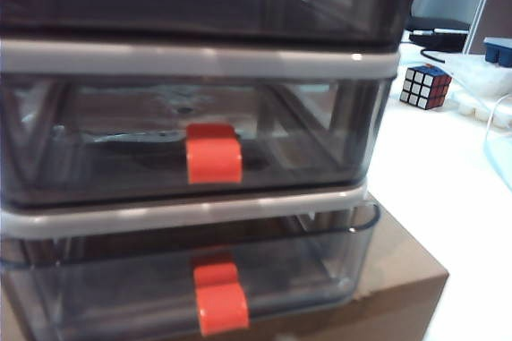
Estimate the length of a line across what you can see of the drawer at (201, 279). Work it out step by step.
True span ≈ 14.2 cm
Edges: (8, 298), (361, 265)
Span in pixels = √((361 − 8)² + (298 − 265)²) = 355 px
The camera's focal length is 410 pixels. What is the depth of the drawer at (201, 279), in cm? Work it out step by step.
Distance = focal length × true span / span in pixels = 410 × 14.2 / 355 = 16.4 cm
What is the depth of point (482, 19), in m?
0.862
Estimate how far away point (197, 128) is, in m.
0.137
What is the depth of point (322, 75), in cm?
13.5
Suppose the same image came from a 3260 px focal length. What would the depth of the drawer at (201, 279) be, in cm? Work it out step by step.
Distance = focal length × true span / span in pixels = 3260 × 14.2 / 355 = 130.4 cm
